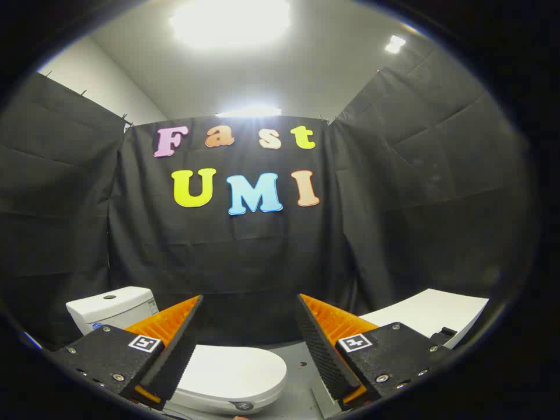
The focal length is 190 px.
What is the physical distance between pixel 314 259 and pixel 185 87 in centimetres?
320.7

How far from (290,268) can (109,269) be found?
1163mm

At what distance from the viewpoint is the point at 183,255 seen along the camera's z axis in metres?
0.988

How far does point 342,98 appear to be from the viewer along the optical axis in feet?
8.273

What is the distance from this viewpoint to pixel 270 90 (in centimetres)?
242.3

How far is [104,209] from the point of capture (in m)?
0.895

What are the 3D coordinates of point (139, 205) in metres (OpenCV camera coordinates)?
(-0.921, -0.049, 1.022)

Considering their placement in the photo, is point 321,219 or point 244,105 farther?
point 244,105

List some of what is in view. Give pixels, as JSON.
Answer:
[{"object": "white toilet", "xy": [228, 374]}, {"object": "white slanted panel", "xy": [431, 315]}, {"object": "pale ceiling", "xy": [321, 70]}, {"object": "grey floor", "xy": [300, 374]}]

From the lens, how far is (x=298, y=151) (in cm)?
141.0

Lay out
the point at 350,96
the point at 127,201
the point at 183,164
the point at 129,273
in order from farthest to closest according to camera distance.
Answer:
1. the point at 350,96
2. the point at 183,164
3. the point at 127,201
4. the point at 129,273

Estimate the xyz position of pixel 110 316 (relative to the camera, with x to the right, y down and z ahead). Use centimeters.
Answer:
(-44.1, 32.7, 27.2)

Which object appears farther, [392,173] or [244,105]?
[244,105]

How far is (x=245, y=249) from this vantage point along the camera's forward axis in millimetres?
1071

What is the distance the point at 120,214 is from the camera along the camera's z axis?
946 millimetres

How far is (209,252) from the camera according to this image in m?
1.026

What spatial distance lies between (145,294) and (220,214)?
73.0 centimetres

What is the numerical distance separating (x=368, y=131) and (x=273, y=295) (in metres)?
1.270
